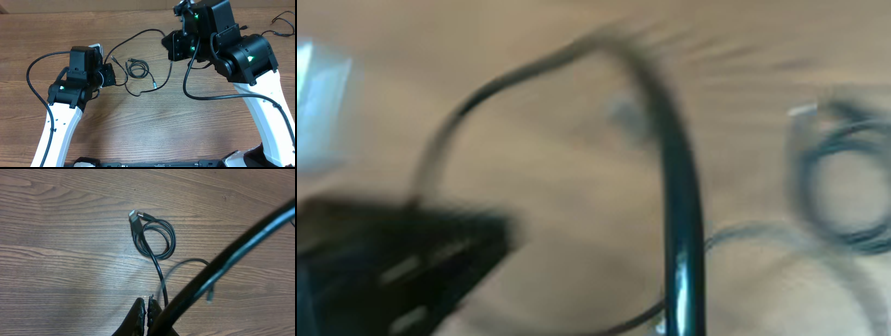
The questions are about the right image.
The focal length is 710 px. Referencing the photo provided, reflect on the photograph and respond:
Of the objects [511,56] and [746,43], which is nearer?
[746,43]

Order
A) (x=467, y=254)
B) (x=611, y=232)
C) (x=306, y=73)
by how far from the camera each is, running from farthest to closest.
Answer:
1. (x=611, y=232)
2. (x=467, y=254)
3. (x=306, y=73)

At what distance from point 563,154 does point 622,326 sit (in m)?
0.156

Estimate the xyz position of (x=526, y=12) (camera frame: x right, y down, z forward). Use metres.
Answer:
(-0.062, -0.149, 0.683)

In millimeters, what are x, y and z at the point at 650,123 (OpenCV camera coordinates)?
(48, -37, 574)

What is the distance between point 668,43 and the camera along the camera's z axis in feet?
1.924

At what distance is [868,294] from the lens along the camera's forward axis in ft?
1.473

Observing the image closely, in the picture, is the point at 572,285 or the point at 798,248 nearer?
the point at 798,248

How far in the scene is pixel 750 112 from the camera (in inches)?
20.81

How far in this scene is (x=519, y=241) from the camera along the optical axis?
615 mm

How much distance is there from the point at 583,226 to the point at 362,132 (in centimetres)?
29.6

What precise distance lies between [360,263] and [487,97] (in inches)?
16.85

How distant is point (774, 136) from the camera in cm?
51.2

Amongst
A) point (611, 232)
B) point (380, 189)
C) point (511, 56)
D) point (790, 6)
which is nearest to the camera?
point (790, 6)

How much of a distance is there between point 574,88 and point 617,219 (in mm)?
130

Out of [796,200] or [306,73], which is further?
[796,200]

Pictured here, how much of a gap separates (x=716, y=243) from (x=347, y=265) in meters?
0.310

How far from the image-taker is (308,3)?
0.875 metres

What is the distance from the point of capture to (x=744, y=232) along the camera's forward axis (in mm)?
507

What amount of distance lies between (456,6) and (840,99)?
415 mm

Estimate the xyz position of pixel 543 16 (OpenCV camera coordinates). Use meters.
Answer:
(-0.045, -0.142, 0.670)

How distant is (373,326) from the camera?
27.4 cm

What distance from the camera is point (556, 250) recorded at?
1.941 ft
